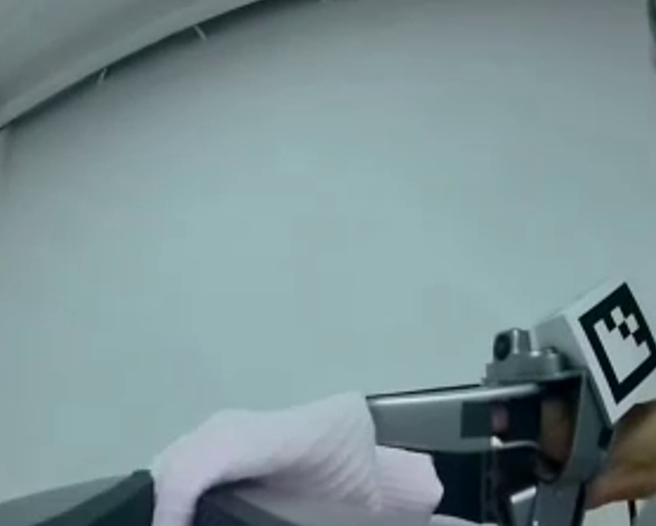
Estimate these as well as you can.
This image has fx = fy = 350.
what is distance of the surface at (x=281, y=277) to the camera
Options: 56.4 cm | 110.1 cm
110.1 cm
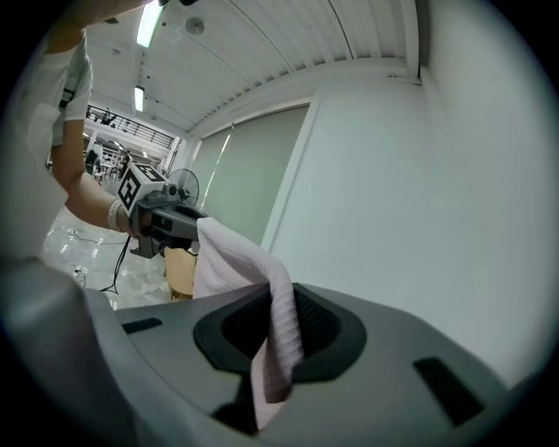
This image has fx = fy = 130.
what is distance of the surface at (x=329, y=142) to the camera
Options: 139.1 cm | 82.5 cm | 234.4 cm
82.5 cm
